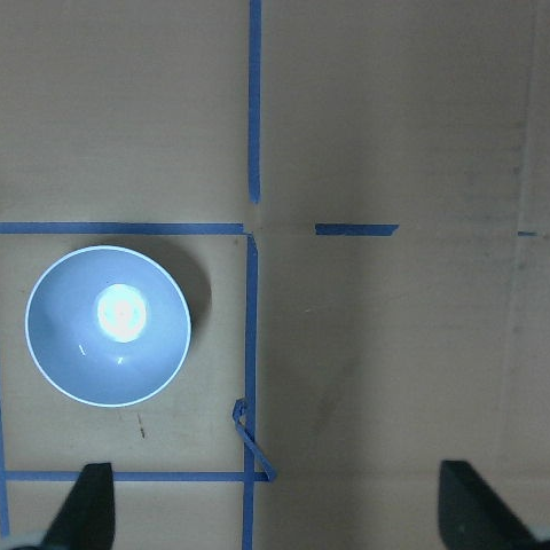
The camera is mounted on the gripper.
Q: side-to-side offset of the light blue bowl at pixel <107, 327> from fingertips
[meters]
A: Left 0.134 meters
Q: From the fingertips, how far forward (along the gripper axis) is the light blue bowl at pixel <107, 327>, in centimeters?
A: About 32.9 centimeters
